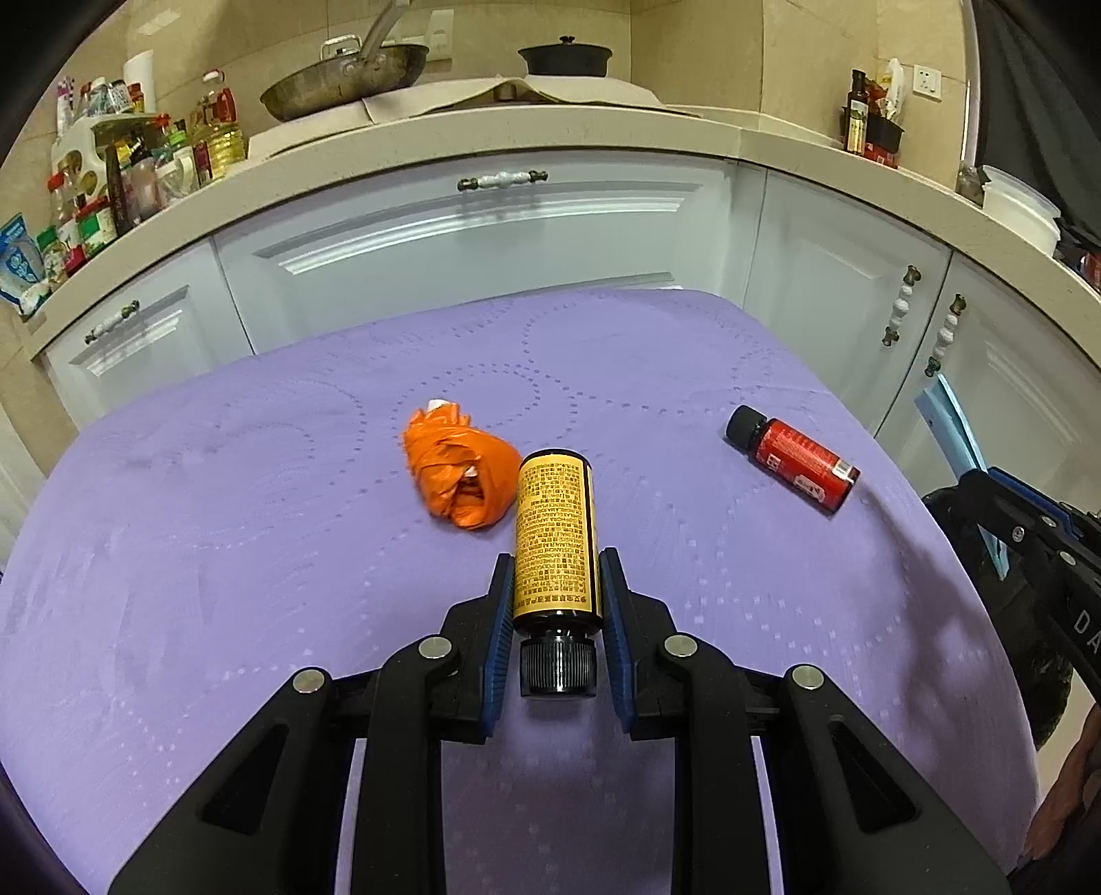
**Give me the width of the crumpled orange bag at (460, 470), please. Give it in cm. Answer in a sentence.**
The estimated width of the crumpled orange bag at (460, 470) is 5.5 cm.

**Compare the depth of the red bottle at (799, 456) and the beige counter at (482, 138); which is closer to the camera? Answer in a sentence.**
Of the red bottle at (799, 456) and the beige counter at (482, 138), the shallower in depth is the red bottle.

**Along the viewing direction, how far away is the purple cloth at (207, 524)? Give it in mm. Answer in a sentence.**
Measured from the camera, the purple cloth at (207, 524) is 175 mm away.

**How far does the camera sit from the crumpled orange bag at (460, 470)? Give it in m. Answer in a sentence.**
The distance between the lens and the crumpled orange bag at (460, 470) is 0.158 m.

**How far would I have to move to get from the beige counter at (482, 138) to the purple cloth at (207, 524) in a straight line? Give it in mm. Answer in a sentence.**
distance from the beige counter at (482, 138) to the purple cloth at (207, 524) is roughly 501 mm

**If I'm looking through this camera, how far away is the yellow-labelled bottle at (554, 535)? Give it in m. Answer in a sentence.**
Relative to the camera, the yellow-labelled bottle at (554, 535) sits at a depth of 0.110 m.

